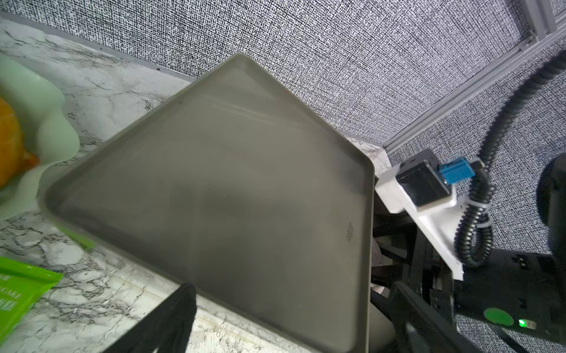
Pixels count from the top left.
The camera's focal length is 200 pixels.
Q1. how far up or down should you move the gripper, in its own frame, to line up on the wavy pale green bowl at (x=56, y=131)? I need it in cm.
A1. Up by 3.0 cm.

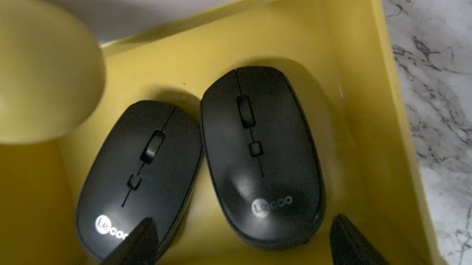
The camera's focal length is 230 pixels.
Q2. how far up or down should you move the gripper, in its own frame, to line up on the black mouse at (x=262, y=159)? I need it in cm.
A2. Up by 1.2 cm.

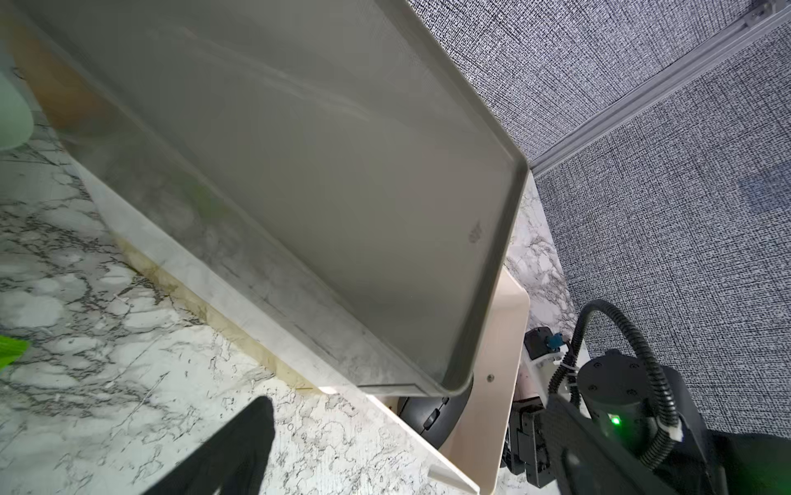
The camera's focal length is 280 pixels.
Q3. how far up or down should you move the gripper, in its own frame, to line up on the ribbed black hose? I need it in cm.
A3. Down by 12.2 cm.

